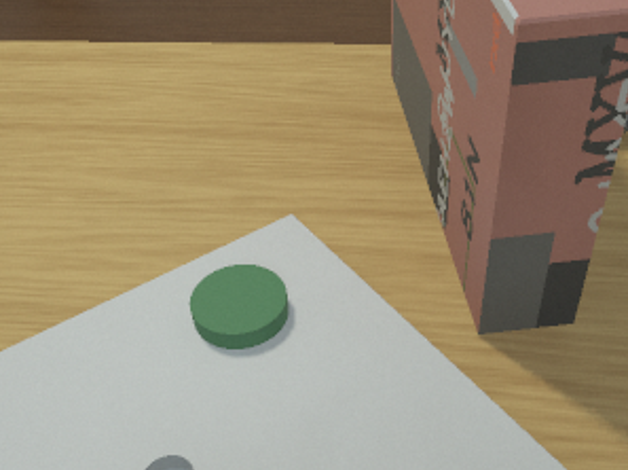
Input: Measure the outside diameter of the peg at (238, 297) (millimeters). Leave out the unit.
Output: 29
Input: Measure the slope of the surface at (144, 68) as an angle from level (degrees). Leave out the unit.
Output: 0
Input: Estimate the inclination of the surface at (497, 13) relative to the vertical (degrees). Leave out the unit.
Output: 1
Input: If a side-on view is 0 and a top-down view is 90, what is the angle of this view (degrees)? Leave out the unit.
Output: 41
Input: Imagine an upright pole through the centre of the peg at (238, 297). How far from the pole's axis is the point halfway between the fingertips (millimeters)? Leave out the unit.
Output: 121
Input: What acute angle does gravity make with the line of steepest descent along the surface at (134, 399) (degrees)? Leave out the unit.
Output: 90
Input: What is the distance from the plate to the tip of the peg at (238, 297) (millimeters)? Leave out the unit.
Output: 6
